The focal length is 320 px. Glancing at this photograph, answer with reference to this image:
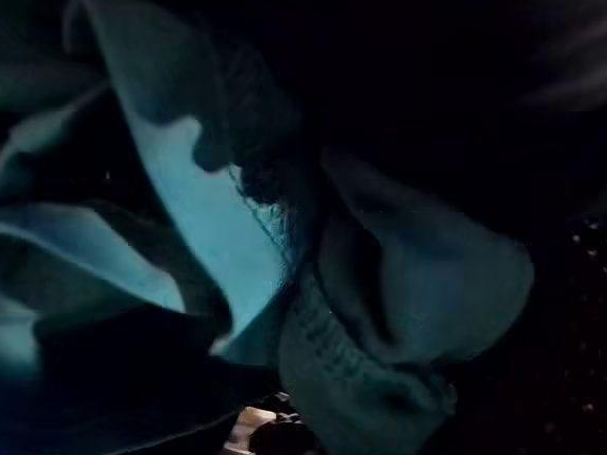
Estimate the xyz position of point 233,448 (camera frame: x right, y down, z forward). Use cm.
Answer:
(-2.4, 7.6, 10.7)

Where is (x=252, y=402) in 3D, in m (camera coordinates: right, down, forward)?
(-0.014, 0.049, 0.087)

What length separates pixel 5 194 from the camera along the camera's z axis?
65mm

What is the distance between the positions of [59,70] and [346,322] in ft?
0.244

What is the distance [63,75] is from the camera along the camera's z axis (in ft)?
0.206

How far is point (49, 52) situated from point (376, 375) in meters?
0.090

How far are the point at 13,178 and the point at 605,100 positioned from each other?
0.110 m

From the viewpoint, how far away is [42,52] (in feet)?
0.208

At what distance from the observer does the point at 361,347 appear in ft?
0.201

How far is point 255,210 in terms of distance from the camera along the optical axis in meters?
0.063

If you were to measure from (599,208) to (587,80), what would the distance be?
0.103 feet

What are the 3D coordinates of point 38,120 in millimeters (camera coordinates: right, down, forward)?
(-53, -21, 64)

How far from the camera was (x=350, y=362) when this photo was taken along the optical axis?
0.061 metres

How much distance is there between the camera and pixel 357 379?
0.062 metres

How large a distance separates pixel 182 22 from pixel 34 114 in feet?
0.128

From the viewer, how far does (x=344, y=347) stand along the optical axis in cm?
6.1

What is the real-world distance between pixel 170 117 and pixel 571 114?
67mm

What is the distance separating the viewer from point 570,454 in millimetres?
60
